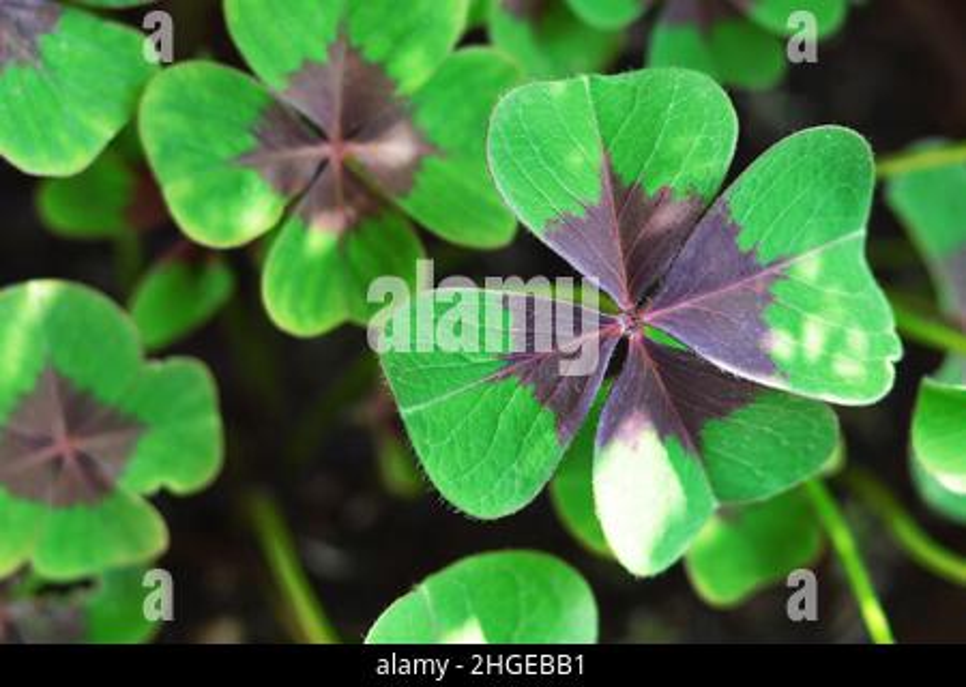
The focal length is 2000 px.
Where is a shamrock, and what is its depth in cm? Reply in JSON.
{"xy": [677, 318], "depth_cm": 21.6}
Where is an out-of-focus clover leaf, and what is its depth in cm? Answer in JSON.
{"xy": [494, 604], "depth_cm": 22.7}
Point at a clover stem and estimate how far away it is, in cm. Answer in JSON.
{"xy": [851, 561], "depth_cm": 24.9}
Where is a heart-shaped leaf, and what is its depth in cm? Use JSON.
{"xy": [788, 275], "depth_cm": 21.5}
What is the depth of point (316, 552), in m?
0.298
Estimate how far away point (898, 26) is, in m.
0.321
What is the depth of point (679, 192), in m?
0.216
